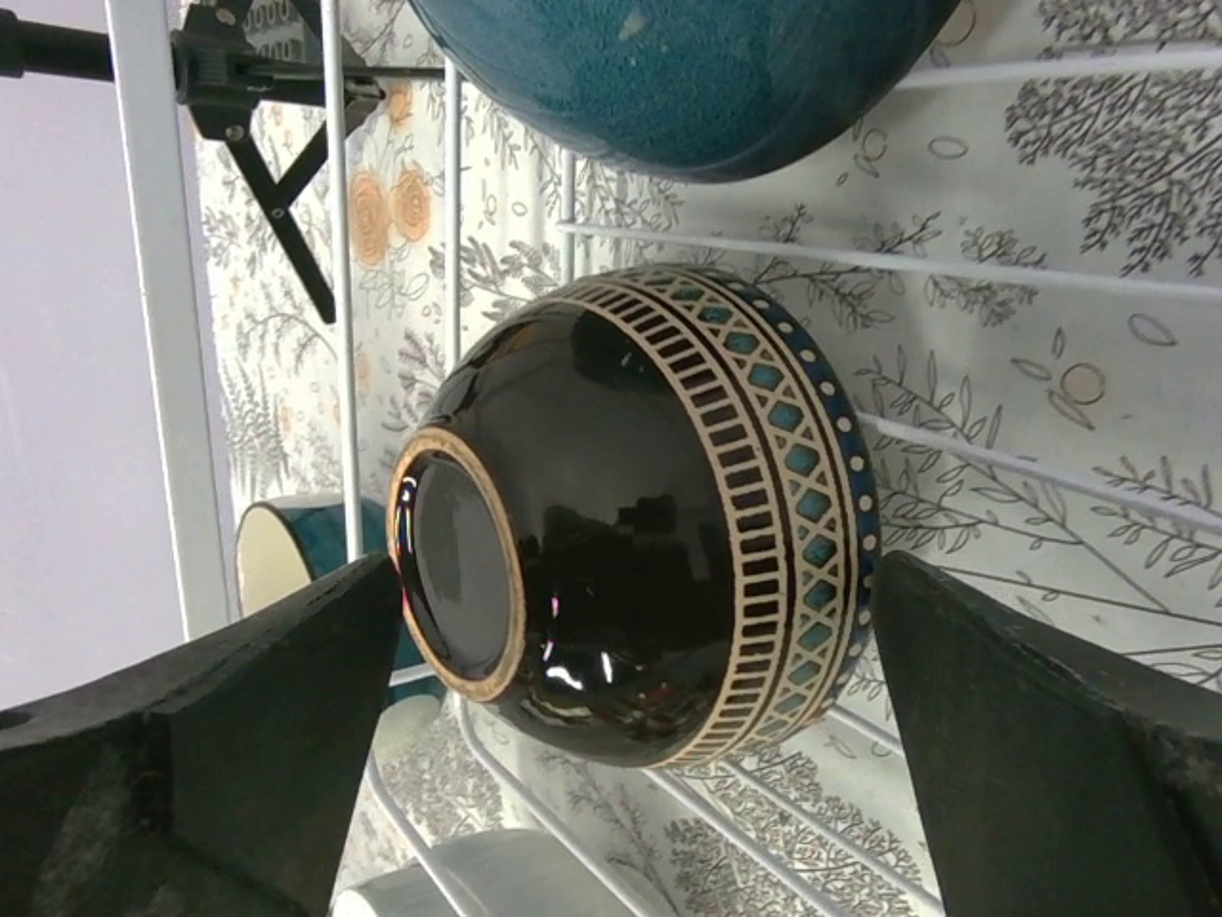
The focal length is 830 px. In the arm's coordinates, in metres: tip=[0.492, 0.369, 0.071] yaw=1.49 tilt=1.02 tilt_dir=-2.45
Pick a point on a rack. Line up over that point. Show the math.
Rack: pixel (146, 170)
Where the gripper would land: (635, 569)
Error right in the image ~ -0.090 m
Error up in the image ~ 0.074 m
Image right, in the arm's axes = (cos(yaw), sin(yaw)) = (cos(1.49), sin(1.49)) = (0.081, 0.997)
Image up, in the arm's axes = (-sin(yaw), cos(yaw)) = (-0.997, 0.081)
Move = error right * image right + error up * image up = -0.090 * (0.081, 0.997) + 0.074 * (-0.997, 0.081) = (-0.081, -0.084) m
Target = tip + move = (0.492, 0.369) + (-0.081, -0.084) = (0.411, 0.285) m
Distance to move = sqrt((-0.081)**2 + (-0.084)**2) = 0.117 m
Lined up to begin with (within 0.02 m)? 0.117 >= 0.02, so no
